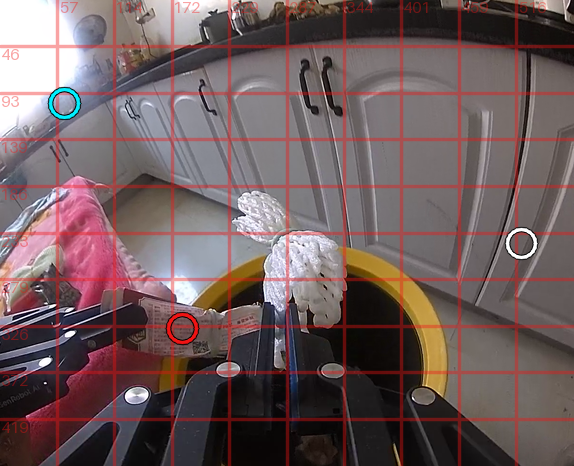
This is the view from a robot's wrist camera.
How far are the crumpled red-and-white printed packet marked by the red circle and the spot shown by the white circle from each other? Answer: It comes to 22.8 inches.
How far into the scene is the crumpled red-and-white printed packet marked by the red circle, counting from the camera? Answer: Its depth is about 7.1 inches.
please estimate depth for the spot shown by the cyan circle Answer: Looks like 61.7 inches.
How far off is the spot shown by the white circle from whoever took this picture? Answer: The spot shown by the white circle sits about 16.8 inches away.
